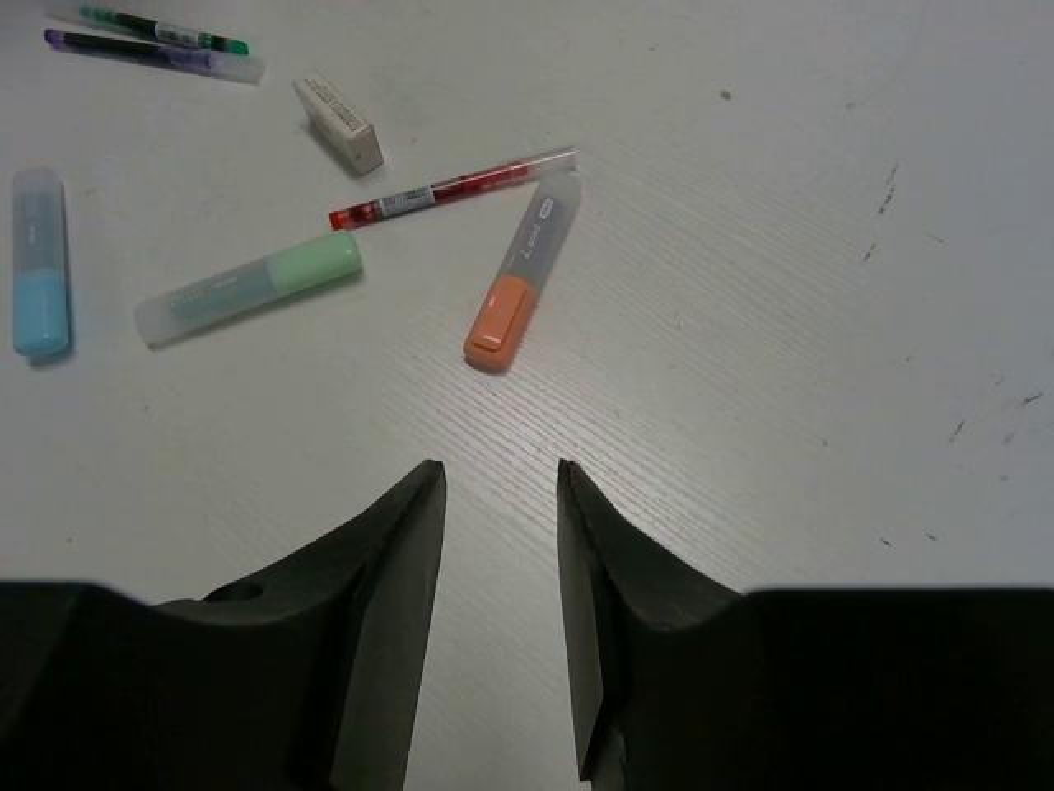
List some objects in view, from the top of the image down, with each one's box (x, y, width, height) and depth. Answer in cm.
1. purple pen: [44, 28, 221, 54]; 39.2 cm
2. white eraser: [293, 73, 91, 102]; 34.2 cm
3. red pen: [329, 147, 247, 84]; 36.0 cm
4. blue highlighter: [13, 168, 56, 190]; 32.9 cm
5. orange highlighter: [464, 173, 117, 199]; 31.3 cm
6. green highlighter: [135, 231, 227, 115]; 32.8 cm

